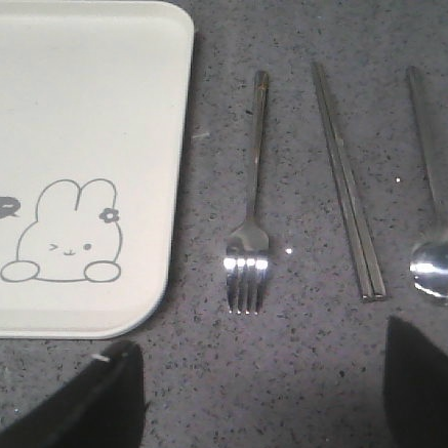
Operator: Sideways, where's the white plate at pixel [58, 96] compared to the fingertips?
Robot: 144mm to the left
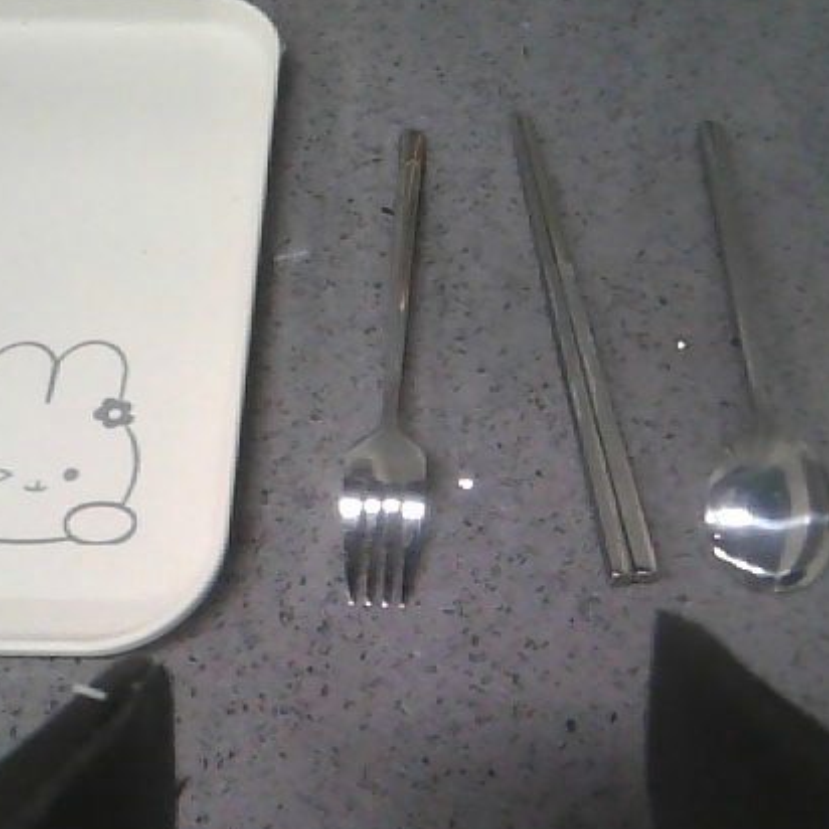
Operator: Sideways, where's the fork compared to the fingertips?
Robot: 8mm to the left
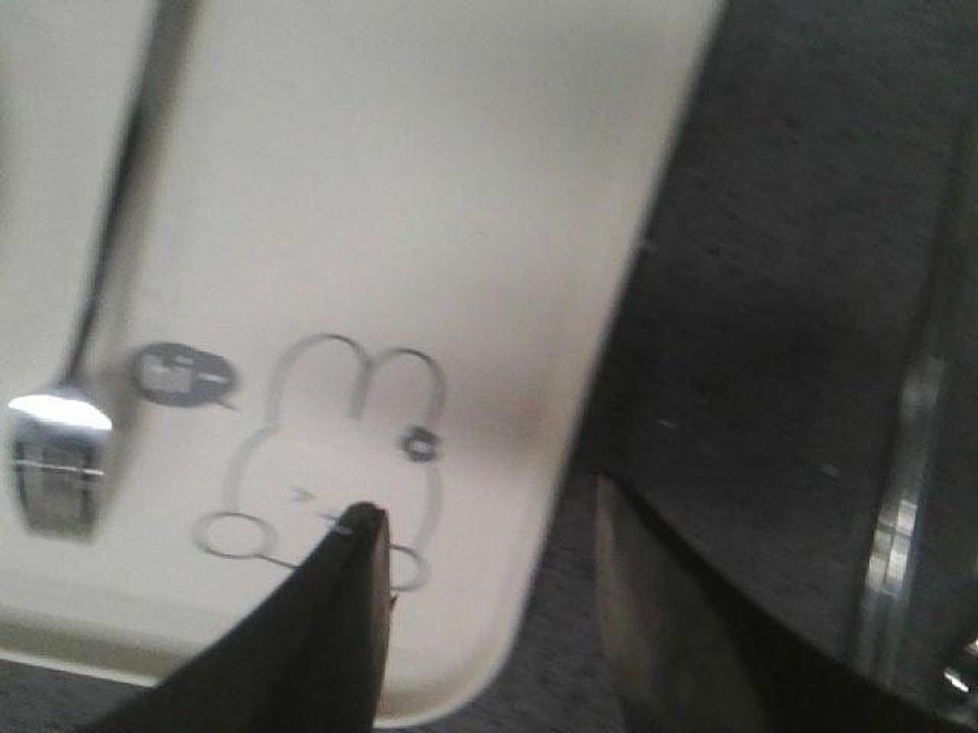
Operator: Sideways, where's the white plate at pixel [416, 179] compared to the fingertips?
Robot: 23mm to the left
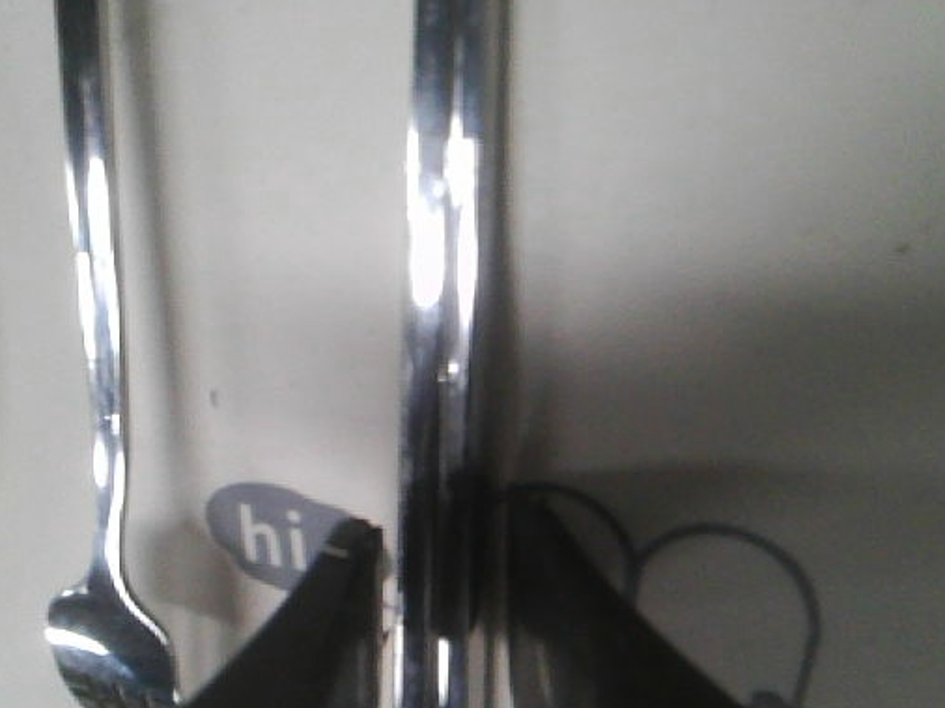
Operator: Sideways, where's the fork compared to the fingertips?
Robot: 52mm to the left
